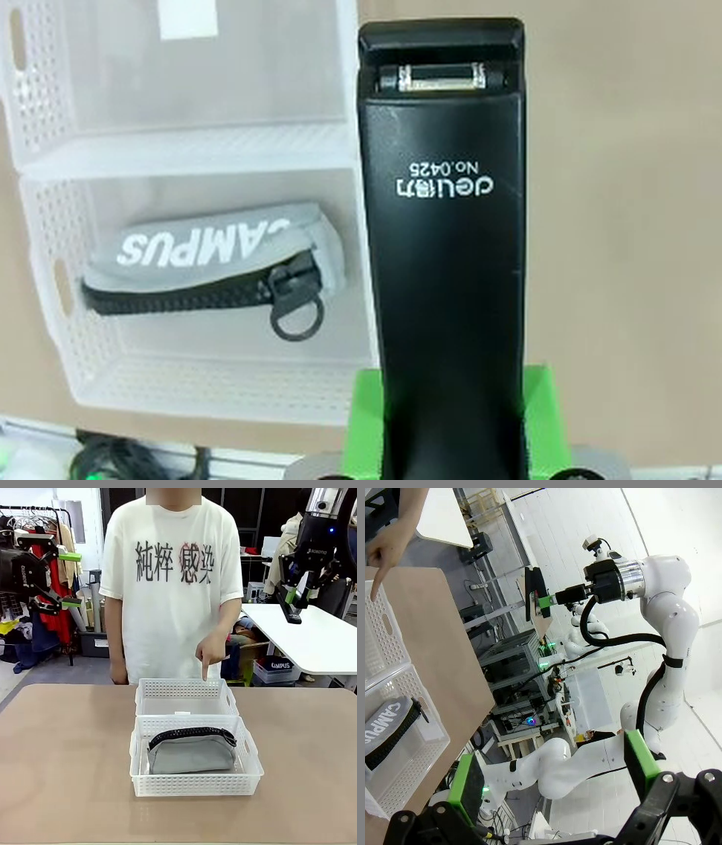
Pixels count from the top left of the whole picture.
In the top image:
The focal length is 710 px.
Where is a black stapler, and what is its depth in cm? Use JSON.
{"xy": [443, 258], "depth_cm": 11.1}
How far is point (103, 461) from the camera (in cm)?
81.0
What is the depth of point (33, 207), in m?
0.50
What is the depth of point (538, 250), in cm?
55.4
